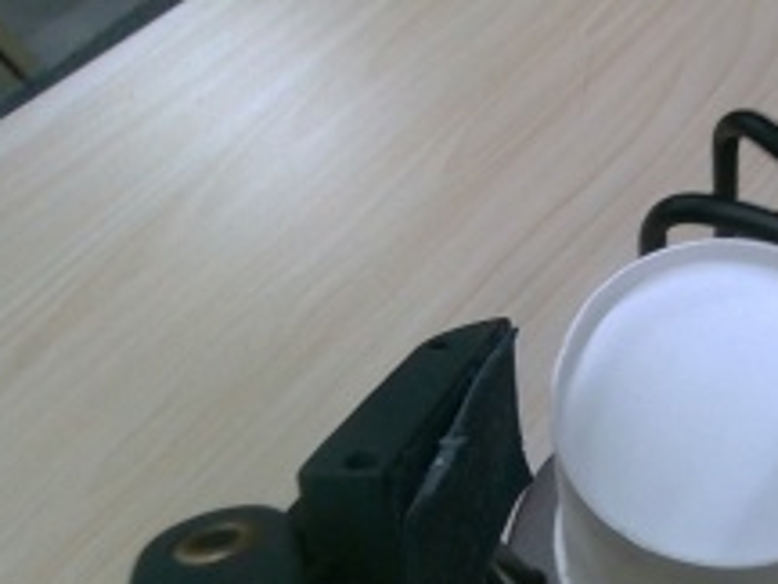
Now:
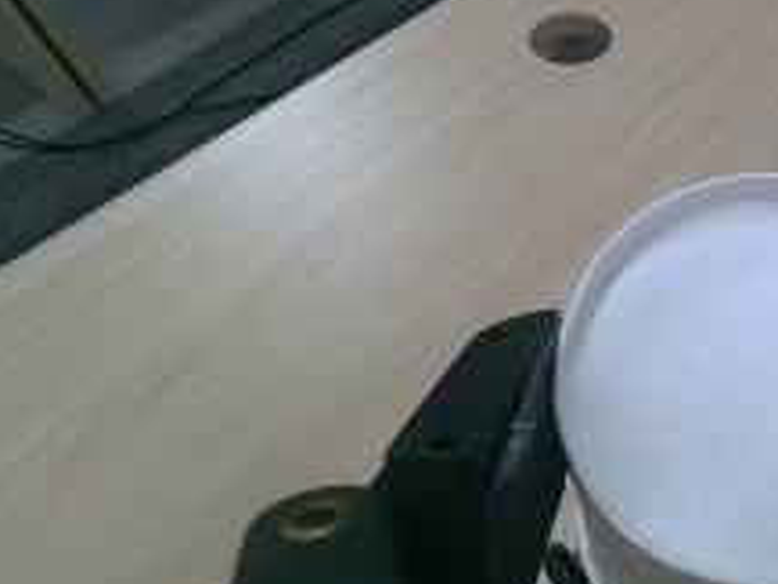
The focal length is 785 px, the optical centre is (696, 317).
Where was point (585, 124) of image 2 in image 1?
[514, 21]
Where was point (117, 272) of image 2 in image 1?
out of view
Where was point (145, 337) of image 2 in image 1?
[8, 296]
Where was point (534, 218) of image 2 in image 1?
[460, 129]
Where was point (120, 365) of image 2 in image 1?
out of view
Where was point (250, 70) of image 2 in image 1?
hidden
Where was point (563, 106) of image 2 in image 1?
[488, 3]
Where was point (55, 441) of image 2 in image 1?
out of view
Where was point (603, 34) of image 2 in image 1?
out of view
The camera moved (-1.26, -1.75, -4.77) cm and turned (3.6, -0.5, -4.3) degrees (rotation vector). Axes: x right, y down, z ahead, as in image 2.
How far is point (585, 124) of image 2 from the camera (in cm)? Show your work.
In image 1: (514, 21)
Lens distortion: small
Corrected for the turn = (514, 21) rotated by (-3.6, 0.5, 4.3) degrees = (545, 64)
Shift in y = 64 - 124 = -60 px
Pixels from centre = 64 - 317 = -253 px
Depth = (focal length * move down - pixels from centre * move ahead) / shift = (785 * (-1.75) - (-253) * (-4.77)) / (-60) = (-1373.75 - 1206.81) / (-60) = -2580.56 / (-60) = 43.0 cm
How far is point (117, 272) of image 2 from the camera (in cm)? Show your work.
In image 1: out of view, so can't triangulate
Depth ~ 36.0 cm
